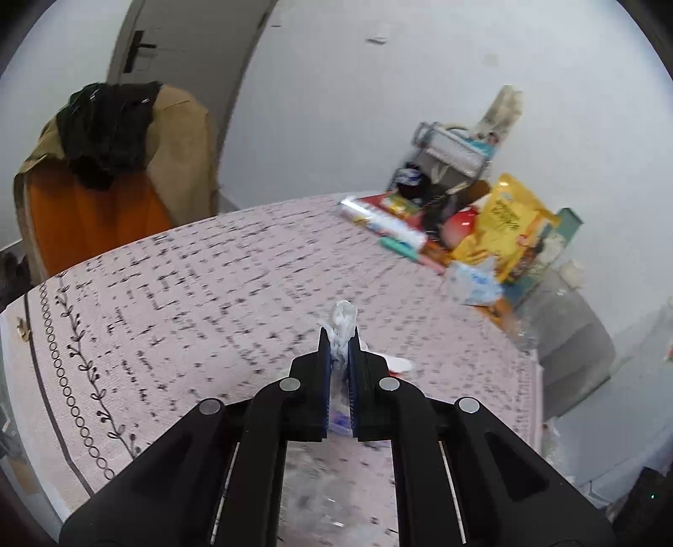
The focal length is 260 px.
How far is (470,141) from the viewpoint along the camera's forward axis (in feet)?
2.28

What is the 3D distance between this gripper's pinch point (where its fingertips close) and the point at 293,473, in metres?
0.15

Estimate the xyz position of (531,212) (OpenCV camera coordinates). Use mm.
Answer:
(510, -150, 523)

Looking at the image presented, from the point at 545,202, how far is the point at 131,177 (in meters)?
1.23

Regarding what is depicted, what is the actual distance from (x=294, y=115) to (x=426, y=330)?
122.7 cm

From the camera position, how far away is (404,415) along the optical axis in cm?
6.1

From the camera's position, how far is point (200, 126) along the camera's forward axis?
447mm

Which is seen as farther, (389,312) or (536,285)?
(536,285)

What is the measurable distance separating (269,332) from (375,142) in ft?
3.16

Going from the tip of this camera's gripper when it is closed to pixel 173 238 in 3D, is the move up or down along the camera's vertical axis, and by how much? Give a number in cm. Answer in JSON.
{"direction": "up", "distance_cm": 7.8}

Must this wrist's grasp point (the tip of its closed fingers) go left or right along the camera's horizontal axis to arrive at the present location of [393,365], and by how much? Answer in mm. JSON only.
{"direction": "right", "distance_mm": 65}

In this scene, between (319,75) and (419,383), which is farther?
(319,75)

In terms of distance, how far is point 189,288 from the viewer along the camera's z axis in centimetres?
26.7

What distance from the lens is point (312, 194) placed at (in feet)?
4.06

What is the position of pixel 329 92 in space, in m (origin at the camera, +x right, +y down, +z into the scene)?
(-0.032, -0.831, 1.007)

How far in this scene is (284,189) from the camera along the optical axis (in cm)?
132.9

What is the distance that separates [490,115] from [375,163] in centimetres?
52.1

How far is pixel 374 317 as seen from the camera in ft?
1.18

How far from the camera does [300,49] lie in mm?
986

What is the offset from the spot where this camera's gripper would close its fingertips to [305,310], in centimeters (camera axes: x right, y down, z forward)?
(-3.8, 1.6, 18.8)

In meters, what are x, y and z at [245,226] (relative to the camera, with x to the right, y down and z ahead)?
(-0.146, -0.071, 0.398)

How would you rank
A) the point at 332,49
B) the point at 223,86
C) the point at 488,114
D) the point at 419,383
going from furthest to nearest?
the point at 223,86
the point at 332,49
the point at 488,114
the point at 419,383

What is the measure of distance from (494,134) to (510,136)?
0.10 meters

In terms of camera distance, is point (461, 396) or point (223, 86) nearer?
point (461, 396)

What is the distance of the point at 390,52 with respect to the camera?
0.79 meters

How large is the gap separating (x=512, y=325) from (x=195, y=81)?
1.78 meters

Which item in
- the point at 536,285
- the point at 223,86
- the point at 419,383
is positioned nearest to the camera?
the point at 419,383
